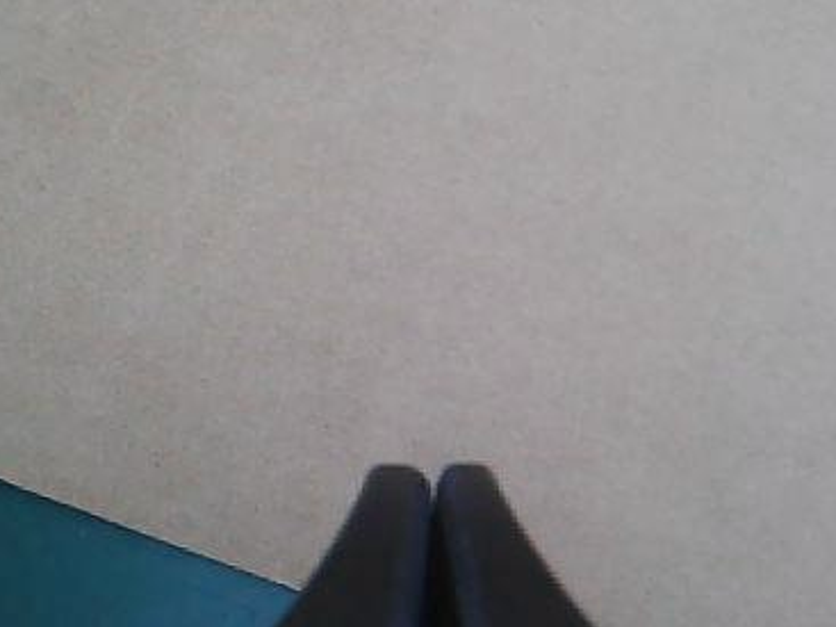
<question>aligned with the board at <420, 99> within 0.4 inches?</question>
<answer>No.</answer>
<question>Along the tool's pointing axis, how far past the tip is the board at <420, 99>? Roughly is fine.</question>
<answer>Approx. 5 inches.</answer>
